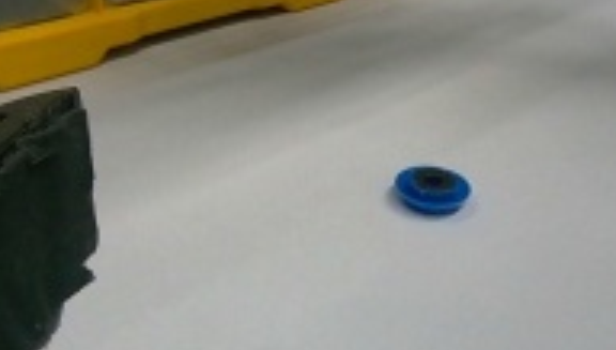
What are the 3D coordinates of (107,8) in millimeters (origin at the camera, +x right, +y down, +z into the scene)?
(-106, -89, 372)

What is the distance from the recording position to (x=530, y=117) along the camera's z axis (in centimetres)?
33.7

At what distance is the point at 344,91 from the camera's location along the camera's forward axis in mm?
354

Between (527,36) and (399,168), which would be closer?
(399,168)

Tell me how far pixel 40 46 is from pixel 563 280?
26.1cm

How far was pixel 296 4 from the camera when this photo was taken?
0.455 metres

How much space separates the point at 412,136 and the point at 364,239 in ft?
0.266

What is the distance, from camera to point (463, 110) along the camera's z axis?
13.40 inches

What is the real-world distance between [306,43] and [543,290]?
0.738 feet

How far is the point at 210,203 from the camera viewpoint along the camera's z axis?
0.873 feet

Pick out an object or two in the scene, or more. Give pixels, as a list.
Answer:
- blue ring (431,187)

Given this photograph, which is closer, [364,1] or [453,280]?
[453,280]

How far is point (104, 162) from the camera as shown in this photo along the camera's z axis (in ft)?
0.945

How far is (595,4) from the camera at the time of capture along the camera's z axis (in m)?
0.500

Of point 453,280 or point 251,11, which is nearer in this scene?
point 453,280

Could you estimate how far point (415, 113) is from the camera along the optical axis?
334 mm

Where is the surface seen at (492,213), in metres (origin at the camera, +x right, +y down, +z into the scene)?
(0.071, 0.015, 0.267)
